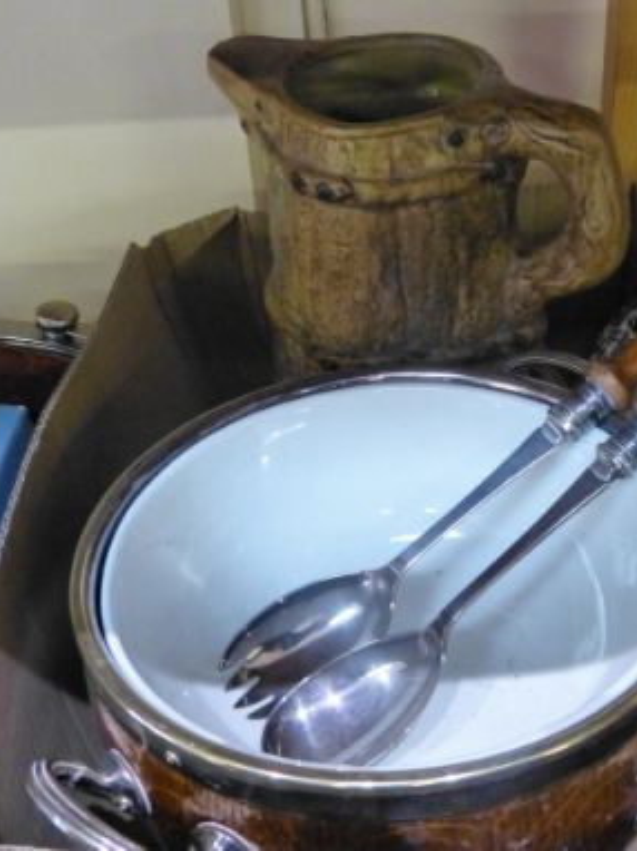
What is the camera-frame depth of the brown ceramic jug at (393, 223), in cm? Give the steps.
Opposite edges: (258, 202), (630, 205)
True size across the view ~ 14.9 cm
Size in pixels = sqrt((630 - 258)**2 + (205 - 202)**2) = 372 px
Focal length ~ 1240 px
Depth = focal length * true size / size in pixels = 1240 * 14.9 / 372 = 49.7 cm
